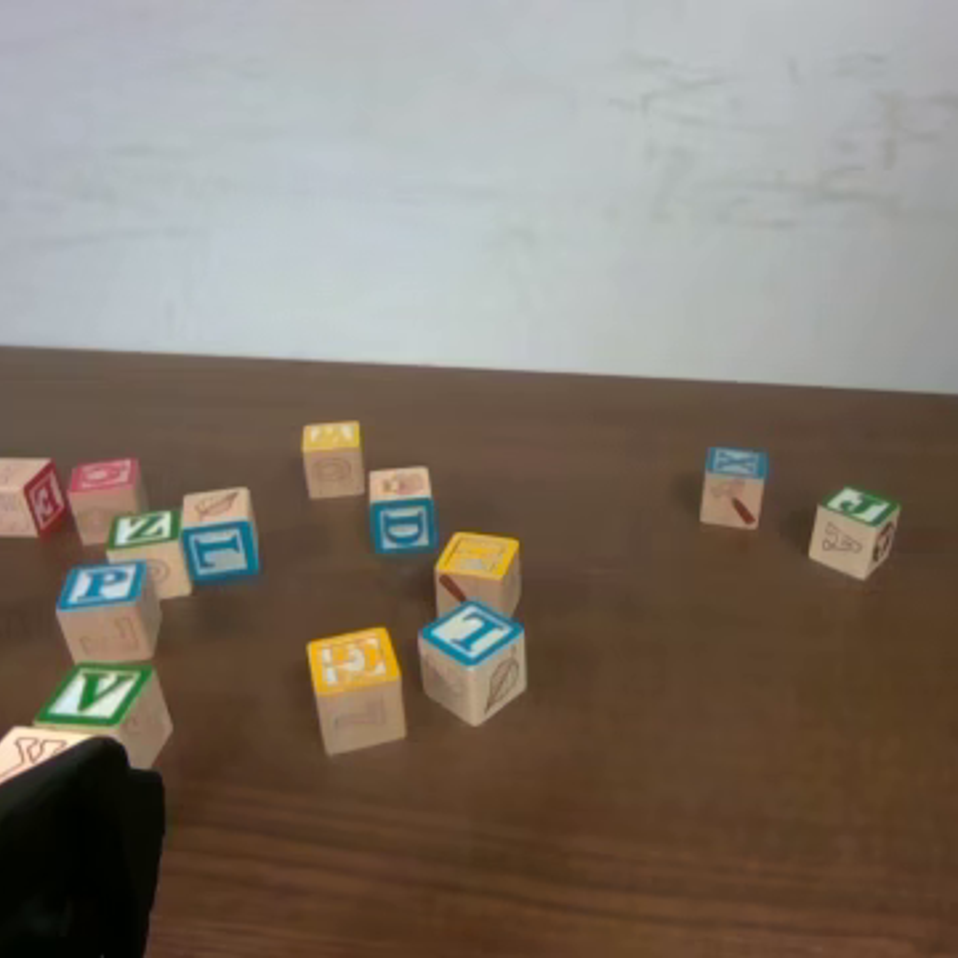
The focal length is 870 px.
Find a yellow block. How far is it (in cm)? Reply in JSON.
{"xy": [349, 661], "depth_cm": 31.8}
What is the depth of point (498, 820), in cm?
29.6
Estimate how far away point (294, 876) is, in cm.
27.6
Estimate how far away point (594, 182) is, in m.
0.574
